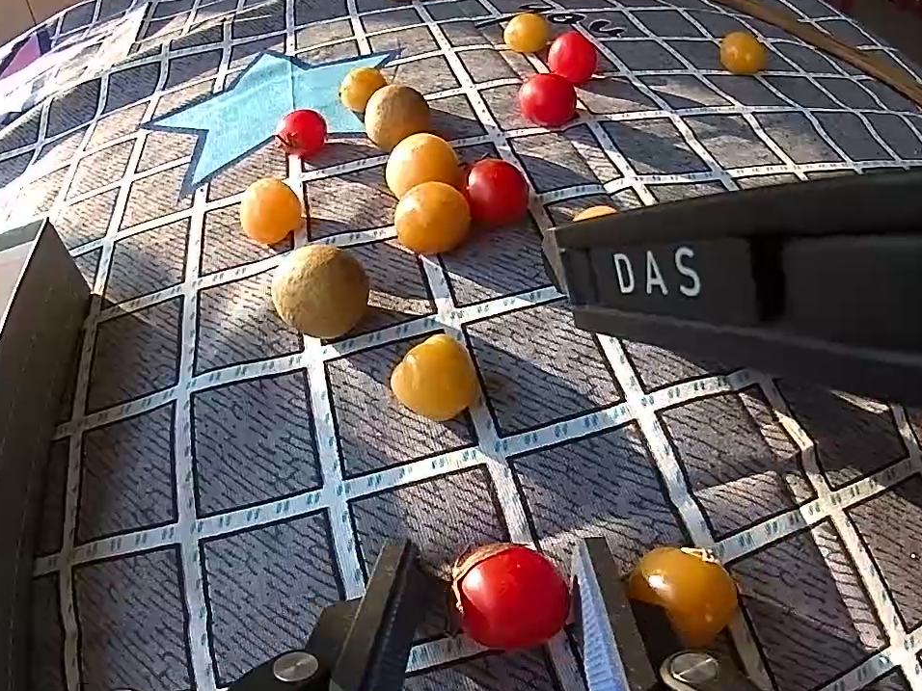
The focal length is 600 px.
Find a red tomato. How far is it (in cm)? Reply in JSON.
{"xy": [512, 595], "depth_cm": 10.8}
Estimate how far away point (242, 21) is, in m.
0.287
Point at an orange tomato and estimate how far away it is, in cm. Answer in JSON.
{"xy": [686, 593], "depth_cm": 10.6}
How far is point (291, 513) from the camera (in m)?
0.135
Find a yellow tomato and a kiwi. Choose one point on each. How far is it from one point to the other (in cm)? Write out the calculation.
Yellow tomato: pixel (435, 376), depth: about 13.8 cm
Kiwi: pixel (319, 289), depth: about 14.7 cm
Offset across the image: about 3.9 cm
Depth offset = 14.7 - 13.8 = 0.9 cm
Distance = sqrt(offset across the image^2 + depth offset^2) = sqrt(3.9^2 + 0.9^2) = 4.0 cm
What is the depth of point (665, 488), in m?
0.138
